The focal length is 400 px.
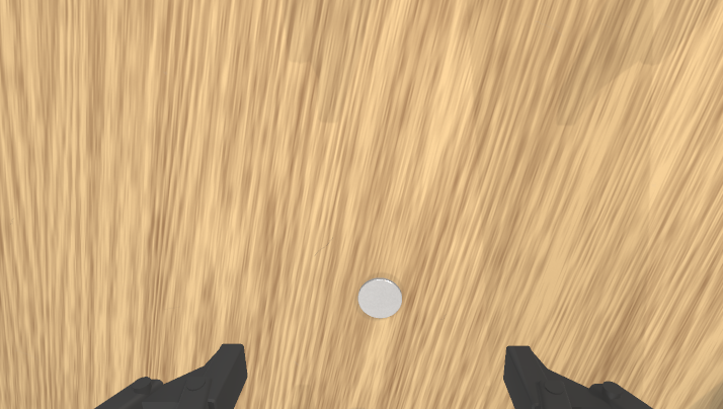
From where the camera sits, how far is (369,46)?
0.495 ft

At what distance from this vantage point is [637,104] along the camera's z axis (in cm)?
15.1

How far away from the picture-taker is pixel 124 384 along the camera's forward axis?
0.690 ft

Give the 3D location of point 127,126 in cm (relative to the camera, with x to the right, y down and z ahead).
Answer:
(-9.6, -3.2, 16.7)

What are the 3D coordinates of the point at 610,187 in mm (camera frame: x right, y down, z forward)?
(101, -7, 162)

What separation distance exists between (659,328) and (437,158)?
0.129 metres

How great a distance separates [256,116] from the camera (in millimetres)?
162

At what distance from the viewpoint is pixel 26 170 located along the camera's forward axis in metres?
0.176

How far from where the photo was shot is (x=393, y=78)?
0.506 feet

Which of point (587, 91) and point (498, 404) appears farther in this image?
point (498, 404)

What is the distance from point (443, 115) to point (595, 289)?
0.103 metres

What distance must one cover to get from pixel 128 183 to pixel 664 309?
0.241m

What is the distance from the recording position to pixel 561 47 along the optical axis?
14.7 cm

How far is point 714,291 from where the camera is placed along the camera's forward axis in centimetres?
17.4

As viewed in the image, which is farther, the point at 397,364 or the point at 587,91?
the point at 397,364

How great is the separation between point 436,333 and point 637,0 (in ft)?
0.507
